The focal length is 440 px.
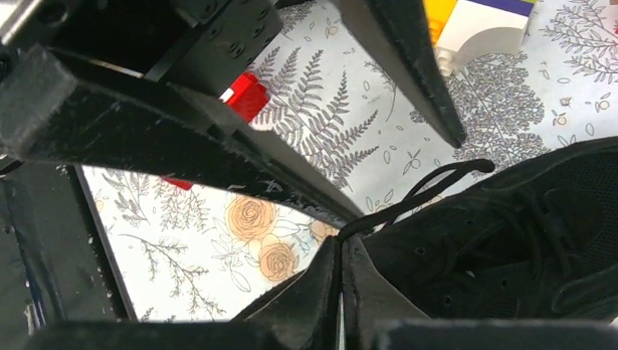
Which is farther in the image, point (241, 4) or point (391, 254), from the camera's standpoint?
point (391, 254)

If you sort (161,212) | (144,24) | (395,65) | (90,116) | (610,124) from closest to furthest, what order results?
(90,116) < (144,24) < (395,65) < (610,124) < (161,212)

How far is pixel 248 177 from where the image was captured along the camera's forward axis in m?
0.129

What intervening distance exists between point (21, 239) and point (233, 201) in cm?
19.5

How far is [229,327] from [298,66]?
332 mm

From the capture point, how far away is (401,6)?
11.8 centimetres

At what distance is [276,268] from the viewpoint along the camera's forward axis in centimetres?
30.8

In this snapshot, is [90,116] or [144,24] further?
[144,24]

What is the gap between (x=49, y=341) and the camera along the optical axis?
0.035 metres

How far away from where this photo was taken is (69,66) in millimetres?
85

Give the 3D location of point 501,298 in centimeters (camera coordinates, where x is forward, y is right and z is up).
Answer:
(18.7, 8.7, -5.5)

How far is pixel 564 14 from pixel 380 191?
0.598ft

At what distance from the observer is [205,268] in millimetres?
325

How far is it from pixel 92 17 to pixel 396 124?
23.9cm

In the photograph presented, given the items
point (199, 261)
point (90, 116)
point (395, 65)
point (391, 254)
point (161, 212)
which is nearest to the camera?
point (90, 116)

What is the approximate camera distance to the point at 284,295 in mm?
94

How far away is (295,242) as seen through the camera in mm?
310

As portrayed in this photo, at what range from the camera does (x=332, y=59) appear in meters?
0.345

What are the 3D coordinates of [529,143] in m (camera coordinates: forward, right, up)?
(0.279, 0.147, 0.021)

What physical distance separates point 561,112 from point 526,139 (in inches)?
1.17

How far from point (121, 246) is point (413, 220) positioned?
0.247 metres

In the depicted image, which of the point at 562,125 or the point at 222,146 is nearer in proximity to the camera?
the point at 222,146

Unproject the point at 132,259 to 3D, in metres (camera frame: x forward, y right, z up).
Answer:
(0.347, -0.137, -0.066)
